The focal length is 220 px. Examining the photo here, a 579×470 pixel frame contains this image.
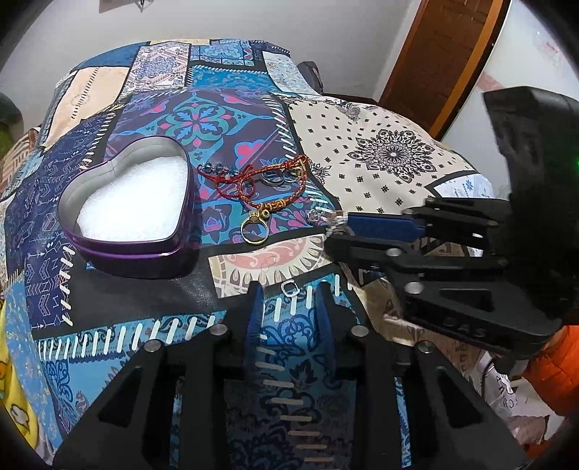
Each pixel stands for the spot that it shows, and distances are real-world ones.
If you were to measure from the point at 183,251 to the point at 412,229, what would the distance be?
0.139m

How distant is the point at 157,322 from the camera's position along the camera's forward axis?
92mm

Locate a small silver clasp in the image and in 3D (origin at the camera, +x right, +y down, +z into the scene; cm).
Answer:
[289,287], at (0.0, 3.2, 13.0)

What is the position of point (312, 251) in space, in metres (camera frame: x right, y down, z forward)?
(0.015, 0.013, 0.149)

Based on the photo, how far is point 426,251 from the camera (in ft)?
0.577

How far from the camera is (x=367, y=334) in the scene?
72 millimetres

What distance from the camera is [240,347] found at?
72 mm

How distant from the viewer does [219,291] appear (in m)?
0.117

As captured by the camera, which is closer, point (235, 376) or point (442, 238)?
point (235, 376)

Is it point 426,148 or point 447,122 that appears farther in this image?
point 447,122

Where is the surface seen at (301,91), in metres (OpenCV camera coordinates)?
(0.029, -0.370, 0.499)

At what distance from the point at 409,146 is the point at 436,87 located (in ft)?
5.826

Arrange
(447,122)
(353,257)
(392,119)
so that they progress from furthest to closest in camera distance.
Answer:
(447,122), (392,119), (353,257)

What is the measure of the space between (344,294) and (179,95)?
0.280 m

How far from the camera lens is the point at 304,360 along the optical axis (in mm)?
101

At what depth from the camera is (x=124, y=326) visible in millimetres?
84

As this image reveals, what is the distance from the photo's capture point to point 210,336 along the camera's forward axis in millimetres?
73

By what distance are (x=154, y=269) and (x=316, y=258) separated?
0.100 m
